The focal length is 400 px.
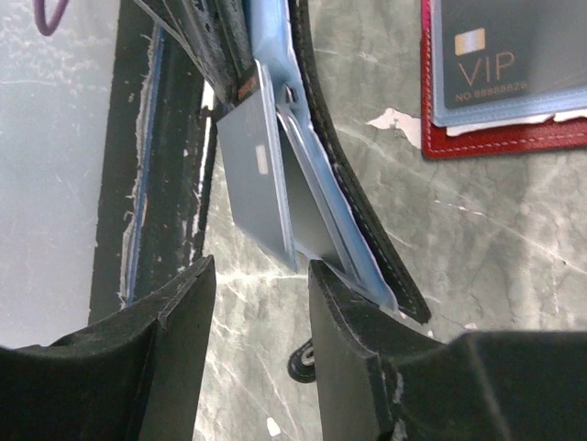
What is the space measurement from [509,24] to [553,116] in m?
0.040

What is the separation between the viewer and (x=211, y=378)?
0.828ft

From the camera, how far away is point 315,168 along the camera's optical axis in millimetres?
99

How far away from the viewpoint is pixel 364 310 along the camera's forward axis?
0.096m

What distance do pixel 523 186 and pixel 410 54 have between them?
7.7 cm

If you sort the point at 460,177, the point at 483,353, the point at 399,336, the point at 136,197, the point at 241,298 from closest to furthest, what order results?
the point at 483,353 → the point at 399,336 → the point at 460,177 → the point at 241,298 → the point at 136,197

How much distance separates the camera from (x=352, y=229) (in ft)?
0.356

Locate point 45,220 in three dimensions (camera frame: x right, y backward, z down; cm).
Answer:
(-24.5, -37.9, 0.0)

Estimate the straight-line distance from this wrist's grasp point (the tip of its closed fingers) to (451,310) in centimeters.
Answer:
8.6

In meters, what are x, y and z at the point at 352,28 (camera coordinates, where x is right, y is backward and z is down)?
(0.030, -0.202, -0.097)

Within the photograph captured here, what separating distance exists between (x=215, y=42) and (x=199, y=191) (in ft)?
0.496

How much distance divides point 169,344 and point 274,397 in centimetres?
15.9

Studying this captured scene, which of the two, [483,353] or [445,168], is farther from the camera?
[445,168]

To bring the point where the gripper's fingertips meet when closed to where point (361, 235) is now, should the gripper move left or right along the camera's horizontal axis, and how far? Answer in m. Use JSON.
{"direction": "right", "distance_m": 0.032}

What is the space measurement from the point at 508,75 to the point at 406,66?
1.83 inches

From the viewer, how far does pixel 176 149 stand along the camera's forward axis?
0.274 metres

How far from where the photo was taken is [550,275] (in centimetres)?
15.4

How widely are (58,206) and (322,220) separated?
345mm

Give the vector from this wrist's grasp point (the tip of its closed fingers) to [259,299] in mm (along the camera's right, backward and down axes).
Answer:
(-8, -84, 28)

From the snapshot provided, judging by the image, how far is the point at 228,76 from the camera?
12.6 centimetres

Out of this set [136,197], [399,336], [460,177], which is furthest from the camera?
[136,197]

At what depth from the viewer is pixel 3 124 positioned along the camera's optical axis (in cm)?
44.7

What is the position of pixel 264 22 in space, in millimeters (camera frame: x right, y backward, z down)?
(-8, -109, -55)

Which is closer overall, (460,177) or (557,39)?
(557,39)

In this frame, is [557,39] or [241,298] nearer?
[557,39]

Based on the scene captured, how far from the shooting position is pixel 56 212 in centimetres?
36.5

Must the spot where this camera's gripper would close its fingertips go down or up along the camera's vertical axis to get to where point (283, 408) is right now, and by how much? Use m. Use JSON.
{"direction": "down", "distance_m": 0.086}
